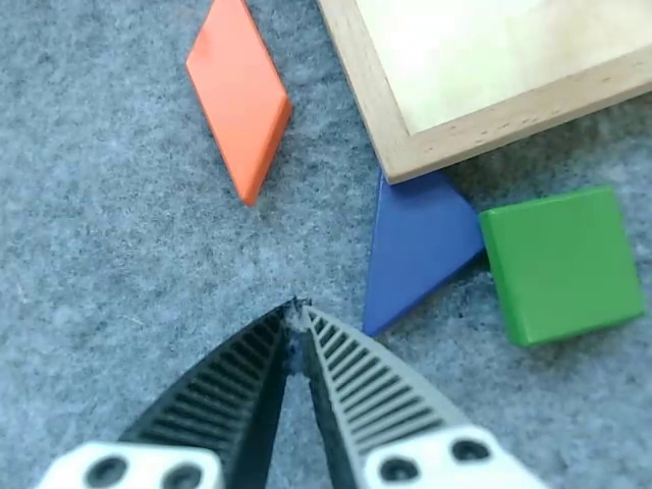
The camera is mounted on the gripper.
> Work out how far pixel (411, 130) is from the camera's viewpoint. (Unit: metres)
Roughly 0.125 metres.
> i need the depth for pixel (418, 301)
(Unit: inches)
Estimated at 4.9 inches.
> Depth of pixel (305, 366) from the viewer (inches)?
Pixel (305, 366) sits about 4.6 inches away.
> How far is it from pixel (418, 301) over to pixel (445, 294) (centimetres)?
Estimated: 1.2 centimetres.
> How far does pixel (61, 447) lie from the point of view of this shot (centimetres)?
Maybe 14.8 centimetres.
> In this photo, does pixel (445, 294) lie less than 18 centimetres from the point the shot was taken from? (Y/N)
Y.
